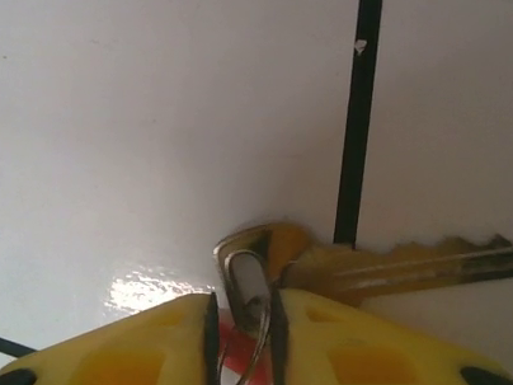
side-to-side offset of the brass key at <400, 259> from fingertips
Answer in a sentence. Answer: The lateral offset of the brass key at <400, 259> from the gripper fingertips is 27 mm to the right.
